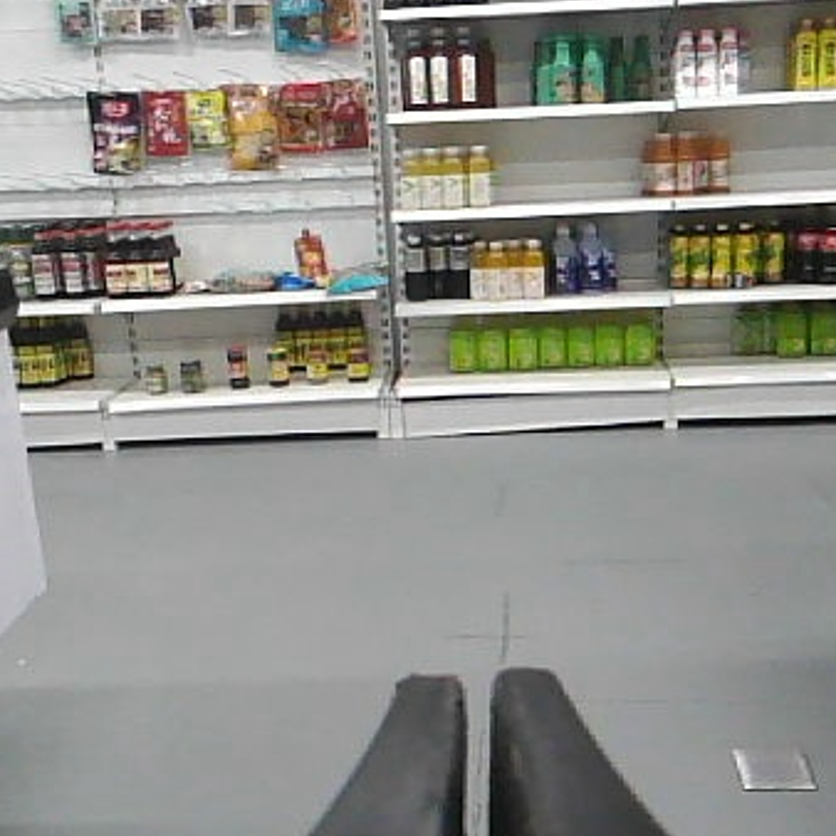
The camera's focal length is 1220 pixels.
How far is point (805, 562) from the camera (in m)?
2.758
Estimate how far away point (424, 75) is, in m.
3.714
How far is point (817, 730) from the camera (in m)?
2.038
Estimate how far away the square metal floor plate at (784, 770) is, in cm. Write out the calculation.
Real span ≈ 11.5 cm
Endpoints: (738, 770), (812, 770)
Span in pixels = 812 − 738 = 74 px
Distance = focal length × real span ÷ span in pixels = 1220 × 11.5 ÷ 74 = 189.6 cm
